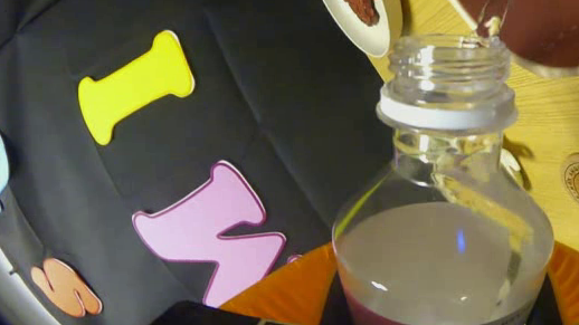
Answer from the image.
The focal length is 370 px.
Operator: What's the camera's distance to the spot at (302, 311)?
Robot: 11.1 centimetres
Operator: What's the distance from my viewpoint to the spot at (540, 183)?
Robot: 35.6 centimetres
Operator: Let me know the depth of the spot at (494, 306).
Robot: 8.2 centimetres
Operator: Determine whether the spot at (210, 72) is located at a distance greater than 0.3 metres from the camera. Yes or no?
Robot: yes
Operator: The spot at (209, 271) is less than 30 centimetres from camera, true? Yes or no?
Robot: no
